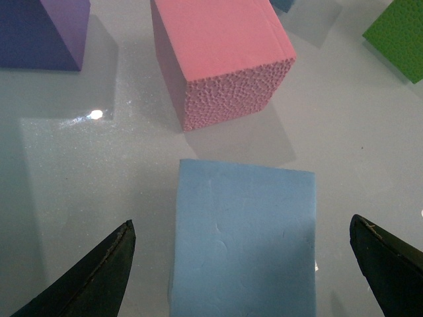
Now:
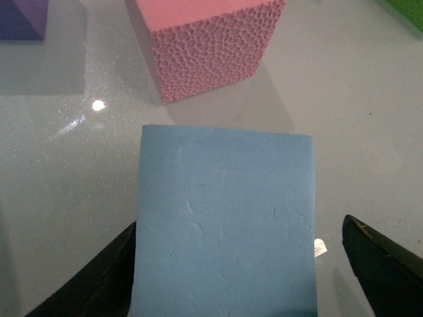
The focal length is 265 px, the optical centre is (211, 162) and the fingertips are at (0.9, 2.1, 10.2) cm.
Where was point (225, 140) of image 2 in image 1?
[245, 173]
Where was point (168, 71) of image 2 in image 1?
[194, 108]
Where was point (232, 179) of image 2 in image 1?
[251, 206]
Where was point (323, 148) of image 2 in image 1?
[321, 176]
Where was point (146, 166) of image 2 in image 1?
[181, 192]
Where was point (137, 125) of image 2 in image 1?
[158, 148]
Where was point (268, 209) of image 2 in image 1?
[279, 231]
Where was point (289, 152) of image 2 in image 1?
[296, 185]
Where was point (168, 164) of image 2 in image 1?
[200, 192]
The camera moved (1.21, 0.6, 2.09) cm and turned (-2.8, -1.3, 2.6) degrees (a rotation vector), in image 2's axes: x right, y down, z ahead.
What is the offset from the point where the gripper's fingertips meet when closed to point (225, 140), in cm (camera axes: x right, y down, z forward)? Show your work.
Match in image 1: (245, 173)
Lens distortion: small
With the camera's turn undone = (245, 173) rotated by (2.8, 1.3, -2.6) degrees = (251, 158)
Parallax in x = 251 - 225 = 26 px
Pixels from centre = 251 - 211 = 40 px
Depth = (focal length * move right - pixels from centre * move ahead) / parallax = (265 * 1.21 - 40 * 2.09) / 26 = (320.65 - 83.6) / 26 = 237.05 / 26 = 9.1 cm
Right of the camera = (x - centre x) * depth / focal length = (225 - 211) * 9.1 / 265 = 0.5 cm
Down from the camera = (y - centre y) * depth / focal length = (140 - 162) * 9.1 / 265 = -0.8 cm
From the fingertips = (right, down, depth) - fingertips = (0.5, -0.8, 9.1) - (0.9, 2.1, 10.2) = (-0.4, -2.9, -1.1) cm
Between the fingers? no
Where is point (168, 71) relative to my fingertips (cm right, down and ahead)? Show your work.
Match in image 1: (194, 108)
Lens distortion: small
With the camera's turn undone = (194, 108) rotated by (2.8, 1.3, -2.6) degrees = (197, 95)
Parallax in x = 197 - 168 = 29 px
Pixels from centre = 197 - 211 = -14 px
Depth = (focal length * move right - pixels from centre * move ahead) / parallax = (265 * 1.21 - (-14) * 2.09) / 29 = (320.65 - (-29.26)) / 29 = 349.91 / 29 = 12.1 cm
Right of the camera = (x - centre x) * depth / focal length = (168 - 211) * 12.1 / 265 = -2.0 cm
Down from the camera = (y - centre y) * depth / focal length = (71 - 162) * 12.1 / 265 = -4.2 cm
From the fingertips = (right, down, depth) - fingertips = (-2.0, -4.2, 12.1) - (0.9, 2.1, 10.2) = (-2.9, -6.3, 1.9) cm
Between the fingers? no
